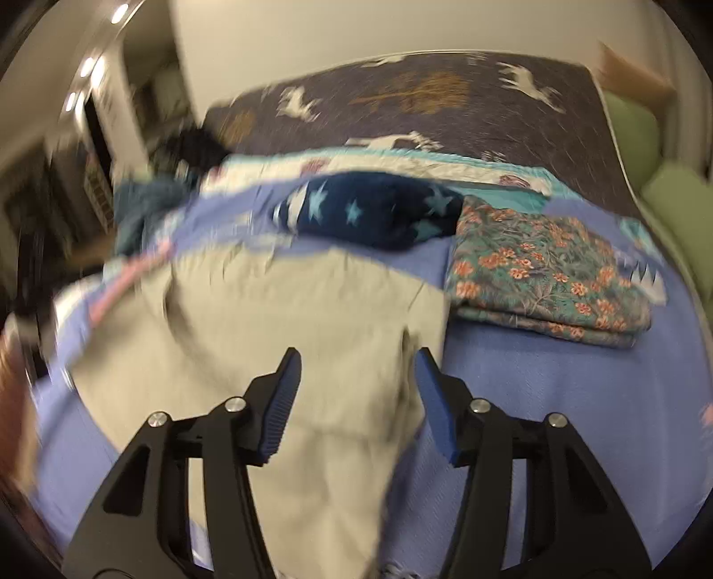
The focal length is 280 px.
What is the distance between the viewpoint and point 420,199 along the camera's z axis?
316 millimetres

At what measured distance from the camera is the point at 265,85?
105.2cm

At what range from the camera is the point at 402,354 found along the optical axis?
19.1 centimetres

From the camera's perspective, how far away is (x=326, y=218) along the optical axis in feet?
1.132

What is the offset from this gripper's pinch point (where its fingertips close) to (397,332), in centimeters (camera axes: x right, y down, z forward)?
(3.1, 0.3, 8.1)

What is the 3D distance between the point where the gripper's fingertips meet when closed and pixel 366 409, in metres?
0.060

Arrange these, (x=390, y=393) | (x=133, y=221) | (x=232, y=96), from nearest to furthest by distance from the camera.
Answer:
(x=390, y=393), (x=133, y=221), (x=232, y=96)

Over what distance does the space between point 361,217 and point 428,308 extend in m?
0.131

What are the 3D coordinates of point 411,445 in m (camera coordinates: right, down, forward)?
(0.034, 0.102, 0.149)

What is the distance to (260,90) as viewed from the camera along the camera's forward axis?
3.491 ft

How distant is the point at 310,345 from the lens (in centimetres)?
21.7

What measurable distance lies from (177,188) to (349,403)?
1035 mm

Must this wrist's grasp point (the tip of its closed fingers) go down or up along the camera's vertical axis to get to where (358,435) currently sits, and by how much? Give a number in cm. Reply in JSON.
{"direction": "down", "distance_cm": 5.7}

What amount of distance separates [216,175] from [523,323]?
1164 millimetres

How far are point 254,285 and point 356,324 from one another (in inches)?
5.27

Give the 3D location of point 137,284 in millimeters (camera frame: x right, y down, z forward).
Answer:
(-367, 3, 350)

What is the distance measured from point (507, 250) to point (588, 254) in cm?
11.2

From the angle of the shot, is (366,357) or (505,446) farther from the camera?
(366,357)

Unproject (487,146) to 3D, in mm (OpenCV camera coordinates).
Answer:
(393, -410, 685)

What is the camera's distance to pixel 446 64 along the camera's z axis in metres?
0.754

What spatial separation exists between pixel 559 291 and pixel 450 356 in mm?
114

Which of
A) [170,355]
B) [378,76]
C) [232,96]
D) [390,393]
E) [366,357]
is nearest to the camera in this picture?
[390,393]

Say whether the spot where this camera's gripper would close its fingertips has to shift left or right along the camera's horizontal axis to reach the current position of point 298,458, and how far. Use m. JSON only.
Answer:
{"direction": "left", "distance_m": 0.038}

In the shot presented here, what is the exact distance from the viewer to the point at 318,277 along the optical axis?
11.14 inches

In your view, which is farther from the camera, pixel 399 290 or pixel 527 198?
pixel 527 198

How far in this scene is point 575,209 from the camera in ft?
1.295

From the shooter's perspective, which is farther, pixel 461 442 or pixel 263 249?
pixel 263 249
